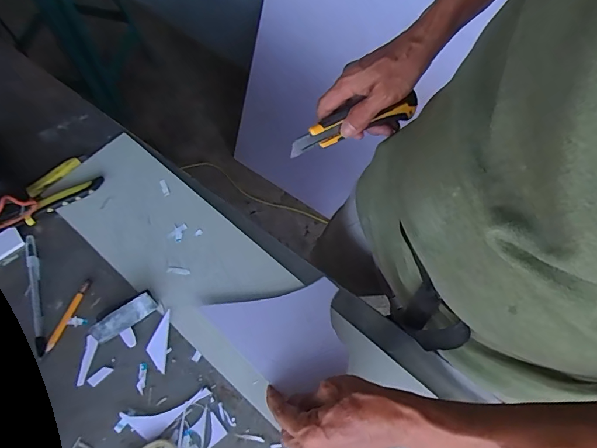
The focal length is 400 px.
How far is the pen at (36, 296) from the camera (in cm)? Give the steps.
Edge pixels: (30, 235), (40, 358)
Actual span across the line of sight ≈ 14.5 cm
Apparent span = √((40 − 30)² + (358 − 235)²) = 123 px
Depth = focal length × actual span ÷ apparent span = 400 × 14.5 ÷ 123 = 47.2 cm
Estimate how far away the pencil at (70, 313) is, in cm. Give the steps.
Edge pixels: (90, 280), (45, 354)
Actual span across the line of sight ≈ 10.0 cm
Apparent span = √((90 − 45)² + (354 − 280)²) = 87 px
Depth = focal length × actual span ÷ apparent span = 400 × 10.0 ÷ 87 = 46.0 cm
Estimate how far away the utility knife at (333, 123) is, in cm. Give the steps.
Edge pixels: (292, 142), (417, 101)
Actual span across the line of sight ≈ 15.3 cm
Apparent span = √((417 − 292)² + (142 − 101)²) = 132 px
Depth = focal length × actual span ÷ apparent span = 400 × 15.3 ÷ 132 = 46.4 cm
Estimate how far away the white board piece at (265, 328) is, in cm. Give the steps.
Edge pixels: (207, 319), (337, 287)
Actual span across the line of sight ≈ 15.4 cm
Apparent span = √((337 − 207)² + (319 − 287)²) = 134 px
Depth = focal length × actual span ÷ apparent span = 400 × 15.4 ÷ 134 = 46.0 cm
